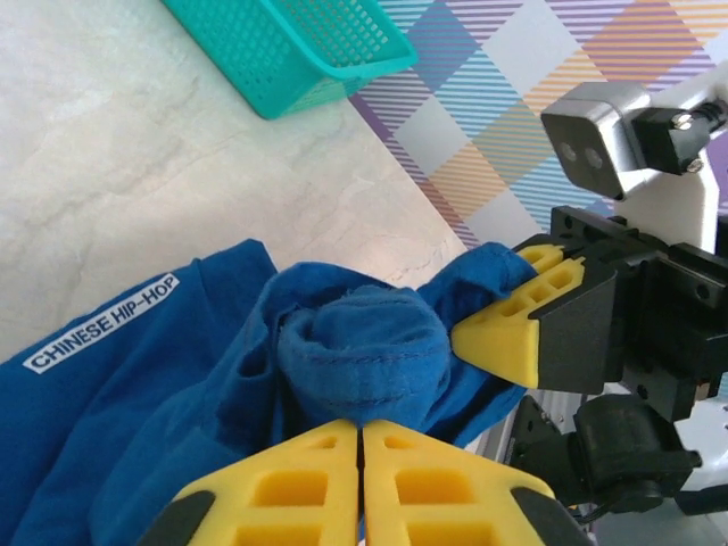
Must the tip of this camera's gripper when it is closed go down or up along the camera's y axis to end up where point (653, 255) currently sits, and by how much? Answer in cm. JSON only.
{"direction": "up", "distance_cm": 4.3}

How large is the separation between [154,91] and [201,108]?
1.71 inches

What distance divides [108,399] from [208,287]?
3.48 inches

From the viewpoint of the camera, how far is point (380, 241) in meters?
0.50

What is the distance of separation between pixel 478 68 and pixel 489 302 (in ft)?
1.68

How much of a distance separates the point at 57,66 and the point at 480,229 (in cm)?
56.0

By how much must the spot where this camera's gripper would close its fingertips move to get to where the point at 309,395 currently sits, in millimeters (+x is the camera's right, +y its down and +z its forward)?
(-11, -10, 1)

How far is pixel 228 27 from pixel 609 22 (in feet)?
1.43

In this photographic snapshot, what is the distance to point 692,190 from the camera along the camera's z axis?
0.563 ft

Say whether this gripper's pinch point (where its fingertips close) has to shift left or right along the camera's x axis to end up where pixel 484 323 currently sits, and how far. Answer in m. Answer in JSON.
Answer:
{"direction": "right", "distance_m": 0.053}

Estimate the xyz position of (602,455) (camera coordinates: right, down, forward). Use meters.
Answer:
(0.203, 0.150, 0.366)

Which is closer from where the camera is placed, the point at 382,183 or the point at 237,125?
the point at 237,125

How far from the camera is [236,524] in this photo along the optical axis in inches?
2.24

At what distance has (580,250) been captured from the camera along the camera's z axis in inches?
7.88

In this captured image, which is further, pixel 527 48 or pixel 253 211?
pixel 527 48

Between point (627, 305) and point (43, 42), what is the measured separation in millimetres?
432

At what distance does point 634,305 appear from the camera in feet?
0.62

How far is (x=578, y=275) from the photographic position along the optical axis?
0.18 m

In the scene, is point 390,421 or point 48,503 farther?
point 48,503

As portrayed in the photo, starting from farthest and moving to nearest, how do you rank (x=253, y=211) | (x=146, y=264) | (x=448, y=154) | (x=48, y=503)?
(x=448, y=154) > (x=253, y=211) > (x=146, y=264) > (x=48, y=503)

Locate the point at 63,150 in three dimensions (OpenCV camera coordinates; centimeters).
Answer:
(-20.4, -8.6, 30.6)

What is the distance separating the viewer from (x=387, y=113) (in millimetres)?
687

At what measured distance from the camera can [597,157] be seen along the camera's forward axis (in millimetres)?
175

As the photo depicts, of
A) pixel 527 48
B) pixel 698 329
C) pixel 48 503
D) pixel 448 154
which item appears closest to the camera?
pixel 698 329

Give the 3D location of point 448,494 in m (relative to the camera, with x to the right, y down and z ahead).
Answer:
(0.015, 0.035, 0.072)

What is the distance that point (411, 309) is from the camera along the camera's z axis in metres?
0.10

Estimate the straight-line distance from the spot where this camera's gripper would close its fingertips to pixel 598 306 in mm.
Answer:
130
